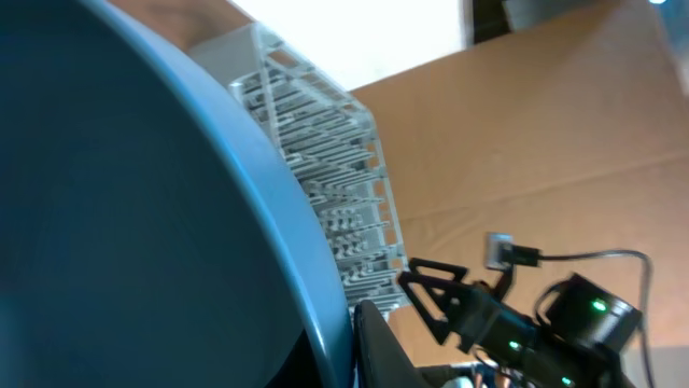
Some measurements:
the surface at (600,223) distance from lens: 82 centimeters.
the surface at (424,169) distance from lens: 97 centimeters.
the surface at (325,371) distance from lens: 6 centimeters.
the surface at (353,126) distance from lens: 73 centimeters.
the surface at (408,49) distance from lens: 87 centimeters.
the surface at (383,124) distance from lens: 102 centimeters.
